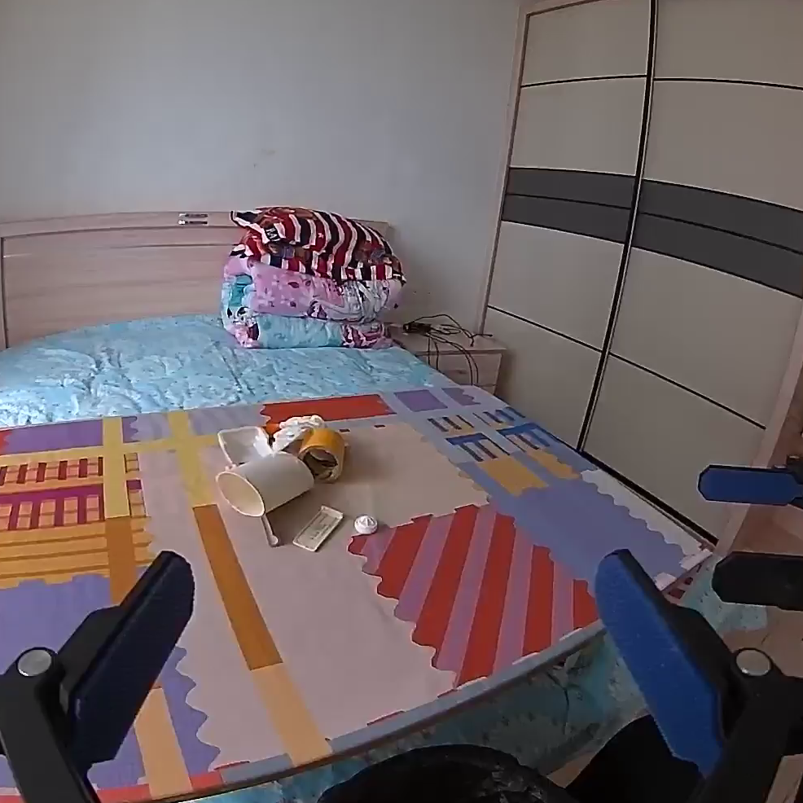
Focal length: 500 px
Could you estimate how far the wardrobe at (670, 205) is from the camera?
167.2 centimeters
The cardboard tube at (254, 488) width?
5.0 centimeters
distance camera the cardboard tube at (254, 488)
41.8 centimeters
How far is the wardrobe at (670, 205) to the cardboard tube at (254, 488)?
198.4 centimeters
